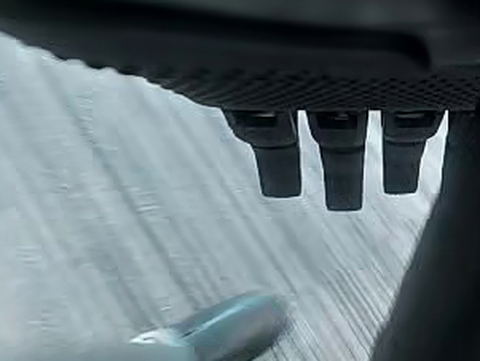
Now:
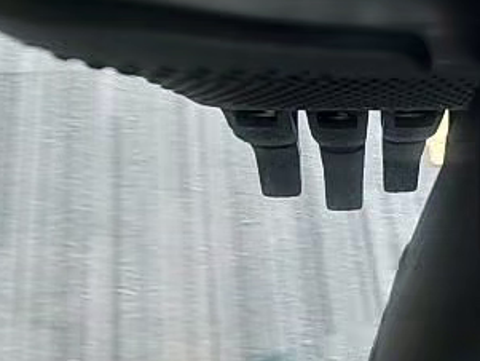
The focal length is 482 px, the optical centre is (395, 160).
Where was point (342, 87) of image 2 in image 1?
on the gripper
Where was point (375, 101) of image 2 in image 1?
on the gripper
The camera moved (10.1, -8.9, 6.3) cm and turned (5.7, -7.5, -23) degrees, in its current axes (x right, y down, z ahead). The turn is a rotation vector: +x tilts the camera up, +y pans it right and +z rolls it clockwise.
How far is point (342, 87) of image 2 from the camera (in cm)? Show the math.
Match in image 1: it moves with the camera, so can't triangulate
Depth by eye ≈ 8.2 cm
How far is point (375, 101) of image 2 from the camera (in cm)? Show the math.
Match in image 1: it moves with the camera, so can't triangulate
Depth by eye ≈ 8.8 cm
